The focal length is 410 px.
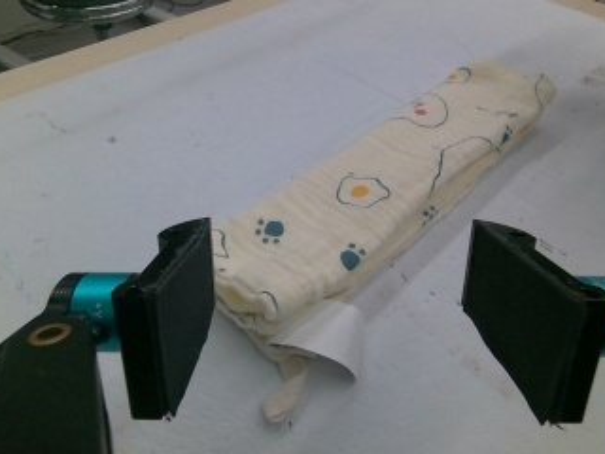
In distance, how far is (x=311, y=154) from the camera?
28.3 cm

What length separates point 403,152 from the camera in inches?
9.96

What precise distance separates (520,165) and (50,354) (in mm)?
306

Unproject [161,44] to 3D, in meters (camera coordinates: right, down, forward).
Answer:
(-0.128, -0.166, 0.370)

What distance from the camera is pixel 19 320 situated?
0.627 ft

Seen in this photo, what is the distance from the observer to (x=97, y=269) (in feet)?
0.696

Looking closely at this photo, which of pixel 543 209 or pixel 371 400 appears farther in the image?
pixel 543 209

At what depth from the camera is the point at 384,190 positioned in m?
0.224

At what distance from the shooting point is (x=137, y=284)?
2.81 inches

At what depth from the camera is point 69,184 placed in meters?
0.250

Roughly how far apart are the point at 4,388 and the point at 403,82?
14.05 inches

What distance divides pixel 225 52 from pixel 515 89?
0.243 metres

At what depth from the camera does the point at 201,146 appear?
281 mm

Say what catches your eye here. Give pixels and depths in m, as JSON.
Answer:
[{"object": "white tag", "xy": [328, 337], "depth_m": 0.179}]

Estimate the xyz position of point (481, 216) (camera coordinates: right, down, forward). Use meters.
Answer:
(0.111, -0.007, 0.255)

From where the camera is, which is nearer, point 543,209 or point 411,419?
point 411,419

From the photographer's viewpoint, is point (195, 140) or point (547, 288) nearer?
point (547, 288)

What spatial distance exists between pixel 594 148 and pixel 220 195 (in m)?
0.281
